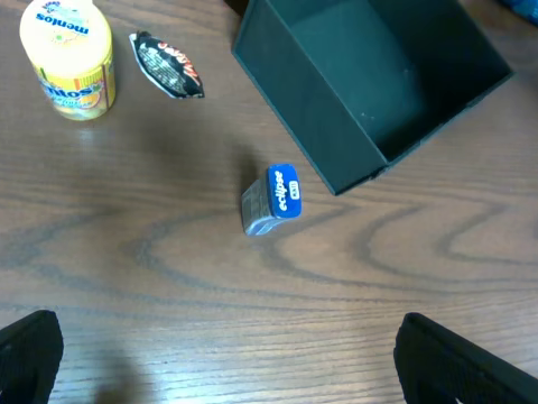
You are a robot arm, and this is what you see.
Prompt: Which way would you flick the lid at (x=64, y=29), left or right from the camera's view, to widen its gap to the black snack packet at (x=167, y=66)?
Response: left

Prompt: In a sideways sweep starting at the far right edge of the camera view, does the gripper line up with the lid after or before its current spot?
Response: after

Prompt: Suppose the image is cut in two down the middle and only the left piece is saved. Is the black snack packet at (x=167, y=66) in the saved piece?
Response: yes

